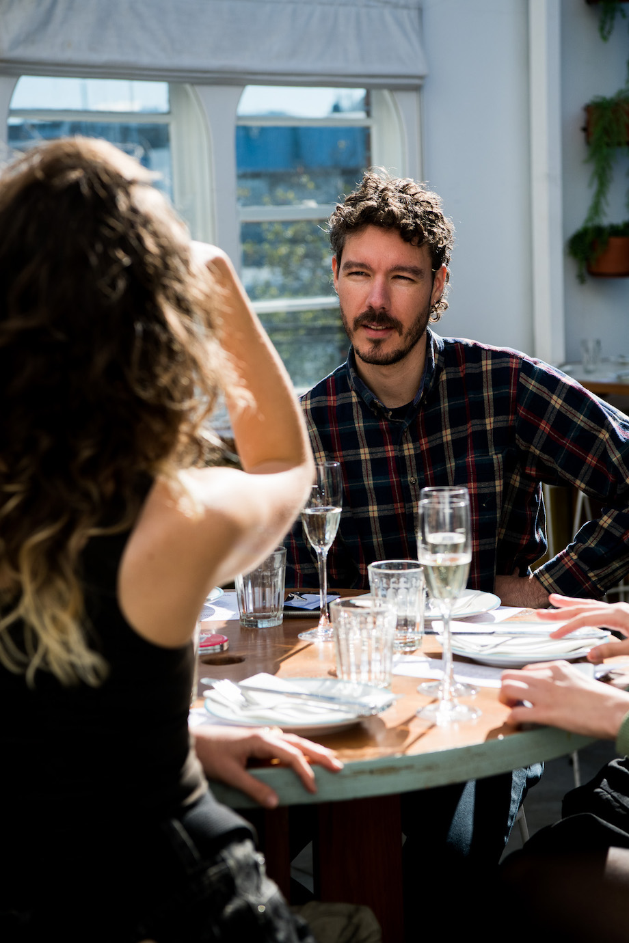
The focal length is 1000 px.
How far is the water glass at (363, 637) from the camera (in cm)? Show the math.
Endpoints: (362, 597), (362, 682)
Real size ≈ 10.7 cm
Size in pixels = 682 − 597 = 85 px
Depth = focal length × real size / size in pixels = 1000 × 10.7 / 85 = 125.9 cm
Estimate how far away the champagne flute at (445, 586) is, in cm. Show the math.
Endpoints: (439, 486), (449, 722)
Real size ≈ 28.4 cm
Size in pixels = √((449 − 439)² + (722 − 486)²) = 236 px
Depth = focal length × real size / size in pixels = 1000 × 28.4 / 236 = 120.3 cm
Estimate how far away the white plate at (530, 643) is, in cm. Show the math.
Endpoints: (451, 639), (608, 639)
Real size ≈ 21.5 cm
Size in pixels = 608 − 451 = 157 px
Depth = focal length × real size / size in pixels = 1000 × 21.5 / 157 = 136.9 cm
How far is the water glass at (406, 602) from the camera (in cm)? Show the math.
Endpoints: (394, 559), (406, 652)
Real size ≈ 13.4 cm
Size in pixels = √((406 − 394)² + (652 − 559)²) = 94 px
Depth = focal length × real size / size in pixels = 1000 × 13.4 / 94 = 142.6 cm
